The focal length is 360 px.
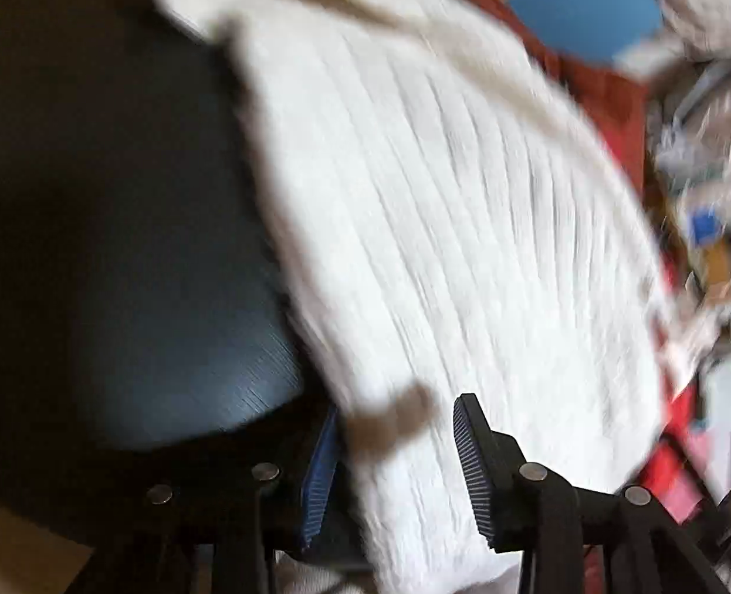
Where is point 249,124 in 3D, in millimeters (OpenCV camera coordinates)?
(-43, -62, 114)

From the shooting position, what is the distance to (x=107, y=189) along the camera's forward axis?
90 mm

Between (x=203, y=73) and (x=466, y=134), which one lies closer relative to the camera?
(x=203, y=73)

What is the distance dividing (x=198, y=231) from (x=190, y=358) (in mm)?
39

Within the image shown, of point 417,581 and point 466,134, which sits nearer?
point 417,581

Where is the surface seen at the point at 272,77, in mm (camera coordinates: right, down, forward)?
(-37, -83, 115)

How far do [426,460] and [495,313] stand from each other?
72 mm

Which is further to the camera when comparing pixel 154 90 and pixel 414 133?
pixel 414 133

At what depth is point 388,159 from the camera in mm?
136

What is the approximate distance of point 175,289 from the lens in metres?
0.097

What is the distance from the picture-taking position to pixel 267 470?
0.232ft

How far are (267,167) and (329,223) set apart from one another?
0.029 m

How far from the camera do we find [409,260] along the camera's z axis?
132 mm

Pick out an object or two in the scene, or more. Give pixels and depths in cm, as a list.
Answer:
- dark table (112, 249): 8.8 cm

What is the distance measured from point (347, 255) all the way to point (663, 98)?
160.7 centimetres

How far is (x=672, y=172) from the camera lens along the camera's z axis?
983mm

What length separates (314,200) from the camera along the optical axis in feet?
0.381

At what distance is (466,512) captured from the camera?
0.128 metres
